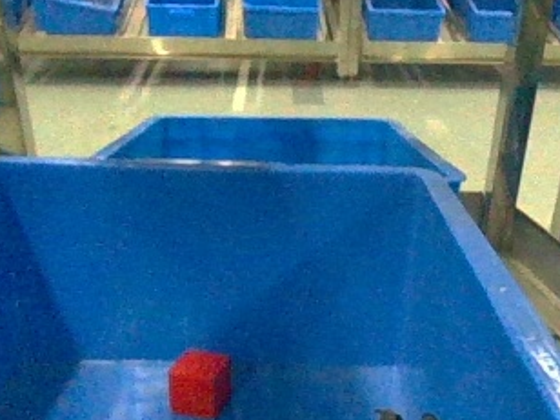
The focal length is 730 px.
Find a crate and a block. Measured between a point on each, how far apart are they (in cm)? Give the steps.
Crate: at (517, 346), depth ~ 27.6 cm
Block: at (199, 384), depth ~ 52.4 cm
Difference across the image ~ 17.6 cm
Depth difference = 52.4 - 27.6 = 24.8 cm
Distance = sqrt(difference across the image**2 + depth difference**2) = sqrt(17.6**2 + 24.8**2) = 30.4 cm
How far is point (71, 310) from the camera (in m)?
0.590
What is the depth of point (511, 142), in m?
0.958
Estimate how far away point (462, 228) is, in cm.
42.8
